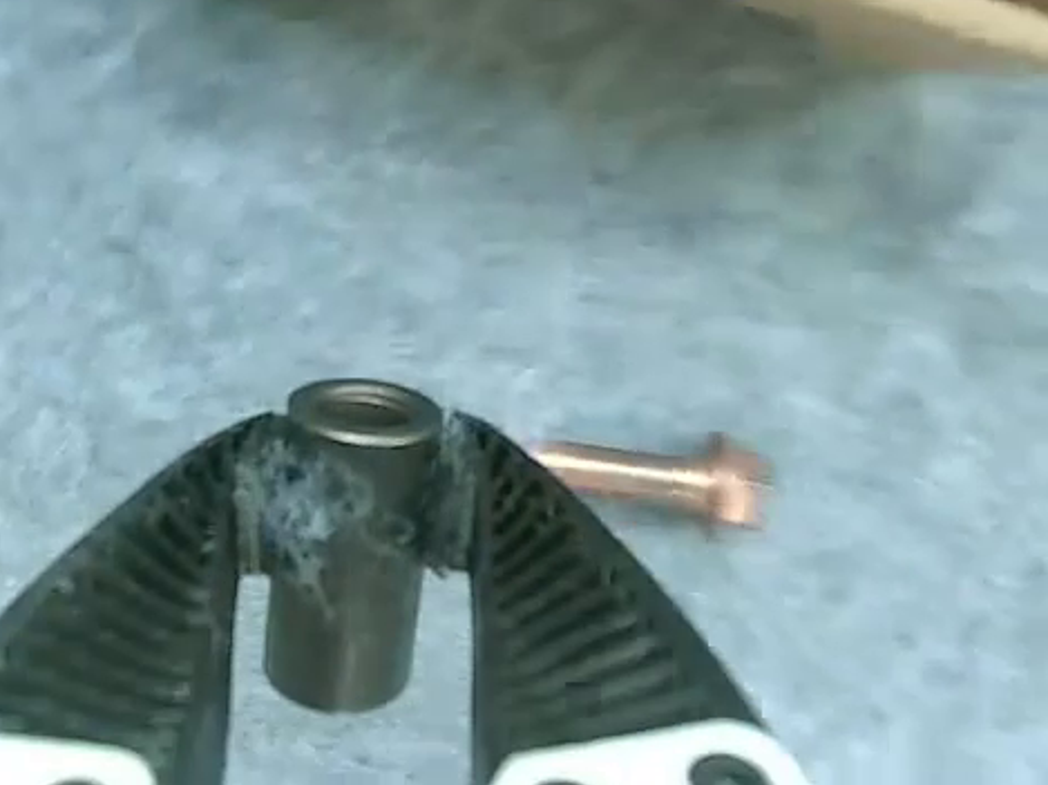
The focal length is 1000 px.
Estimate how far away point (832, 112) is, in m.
0.185
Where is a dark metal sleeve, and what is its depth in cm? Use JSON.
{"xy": [347, 575], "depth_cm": 10.8}
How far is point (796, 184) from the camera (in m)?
0.189
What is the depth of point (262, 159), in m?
0.199
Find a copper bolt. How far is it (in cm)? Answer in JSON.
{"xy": [649, 479], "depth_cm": 19.7}
